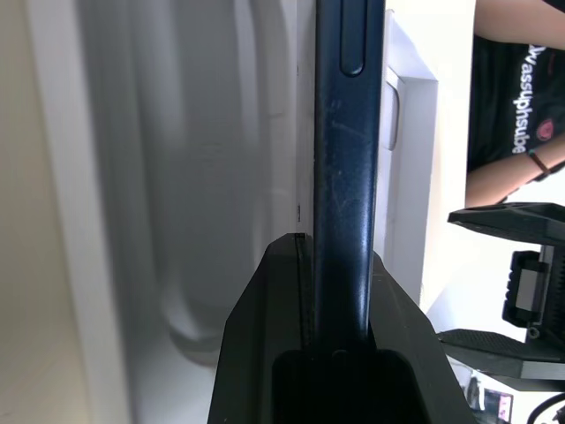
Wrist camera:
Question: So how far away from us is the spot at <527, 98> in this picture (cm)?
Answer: Depth: 74.9 cm.

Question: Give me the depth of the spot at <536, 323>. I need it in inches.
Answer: Estimated at 6.3 in.

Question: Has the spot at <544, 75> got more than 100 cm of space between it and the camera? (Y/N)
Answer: N

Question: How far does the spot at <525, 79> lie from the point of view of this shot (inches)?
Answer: I'd say 29.1 in.

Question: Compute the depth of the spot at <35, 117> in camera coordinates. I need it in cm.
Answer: The depth is 7.6 cm.

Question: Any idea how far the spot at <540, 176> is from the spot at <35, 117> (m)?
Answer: Roughly 0.948 m.

